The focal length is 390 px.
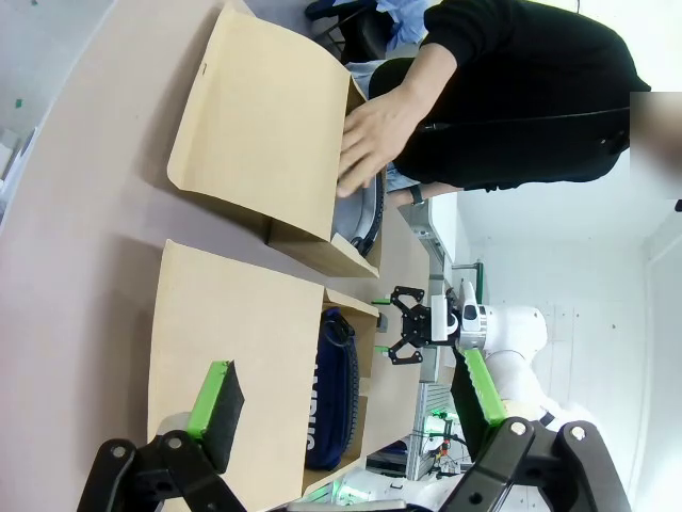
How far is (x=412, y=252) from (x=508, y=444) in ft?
3.273

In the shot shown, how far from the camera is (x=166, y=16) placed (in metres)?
0.297

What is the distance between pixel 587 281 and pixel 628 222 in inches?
29.18

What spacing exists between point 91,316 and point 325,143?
12.18 inches

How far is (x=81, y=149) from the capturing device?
241mm

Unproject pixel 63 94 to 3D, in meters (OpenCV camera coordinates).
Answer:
(-0.209, -0.126, 0.218)

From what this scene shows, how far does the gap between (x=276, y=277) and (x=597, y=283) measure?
4010mm

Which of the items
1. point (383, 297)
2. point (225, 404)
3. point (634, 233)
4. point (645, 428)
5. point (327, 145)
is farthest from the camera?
point (634, 233)

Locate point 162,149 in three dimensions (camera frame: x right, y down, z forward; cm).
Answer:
(-16.2, -10.1, 31.6)

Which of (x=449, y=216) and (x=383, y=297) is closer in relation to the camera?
(x=383, y=297)

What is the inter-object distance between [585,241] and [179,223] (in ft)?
13.477

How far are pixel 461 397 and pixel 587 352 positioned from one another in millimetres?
4011

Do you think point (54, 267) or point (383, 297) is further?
point (383, 297)

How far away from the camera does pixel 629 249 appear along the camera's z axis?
3.259 metres

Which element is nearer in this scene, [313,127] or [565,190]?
[313,127]

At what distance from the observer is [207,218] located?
0.373 metres

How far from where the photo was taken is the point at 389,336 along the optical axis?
0.888 metres

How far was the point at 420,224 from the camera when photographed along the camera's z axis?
146.3 centimetres

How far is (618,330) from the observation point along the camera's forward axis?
3.146 meters

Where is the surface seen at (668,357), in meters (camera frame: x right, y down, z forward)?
(3.091, 0.906, 2.610)

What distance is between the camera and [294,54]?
0.407 m

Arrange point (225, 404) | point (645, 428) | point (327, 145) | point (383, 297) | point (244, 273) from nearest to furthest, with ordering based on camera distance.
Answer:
point (225, 404), point (244, 273), point (327, 145), point (383, 297), point (645, 428)

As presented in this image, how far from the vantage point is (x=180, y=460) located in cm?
8.2
